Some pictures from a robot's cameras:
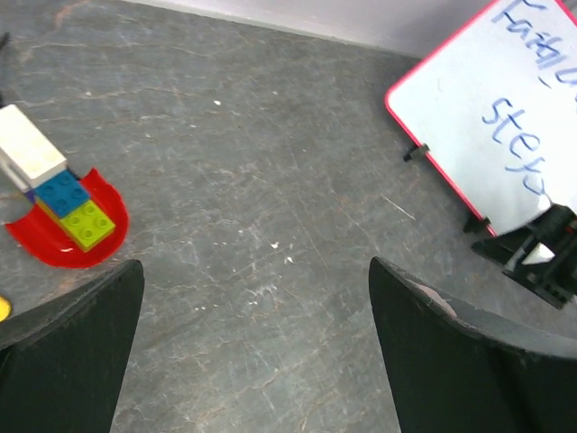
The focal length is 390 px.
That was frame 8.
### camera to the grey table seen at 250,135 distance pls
Around 516 millimeters.

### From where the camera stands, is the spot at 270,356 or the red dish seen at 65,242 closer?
That would be the red dish seen at 65,242.

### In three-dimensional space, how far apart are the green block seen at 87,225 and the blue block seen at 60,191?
approx 36 millimeters

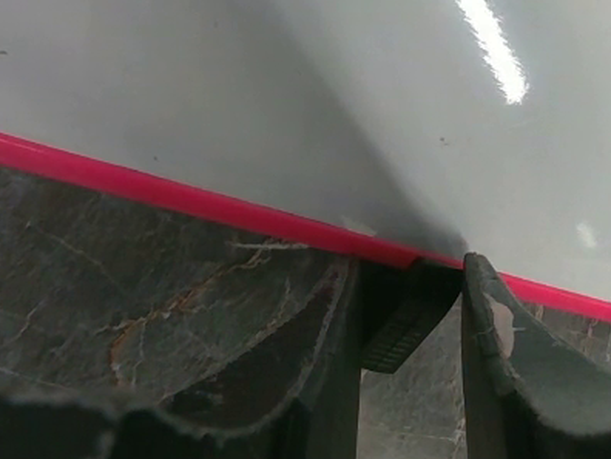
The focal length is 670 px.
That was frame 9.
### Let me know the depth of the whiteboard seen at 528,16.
Its depth is about 147 millimeters.

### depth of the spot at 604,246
About 168 millimeters.

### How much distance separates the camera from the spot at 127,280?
Estimated at 151 millimeters.

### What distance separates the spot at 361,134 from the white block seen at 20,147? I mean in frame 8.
About 471 millimeters.

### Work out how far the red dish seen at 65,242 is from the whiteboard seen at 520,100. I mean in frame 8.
They're about 673 millimeters apart.

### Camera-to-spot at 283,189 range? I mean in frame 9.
The depth is 145 millimeters.

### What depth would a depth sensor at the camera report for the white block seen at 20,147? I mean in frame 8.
Approximately 297 millimeters.

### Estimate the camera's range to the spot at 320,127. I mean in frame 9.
I'd say 143 millimeters.

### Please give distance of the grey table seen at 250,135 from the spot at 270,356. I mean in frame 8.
About 278 millimeters.

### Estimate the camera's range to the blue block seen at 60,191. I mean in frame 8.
Depth: 320 millimeters.

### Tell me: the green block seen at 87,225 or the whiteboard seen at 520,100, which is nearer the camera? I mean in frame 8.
Pretty sure it's the green block.

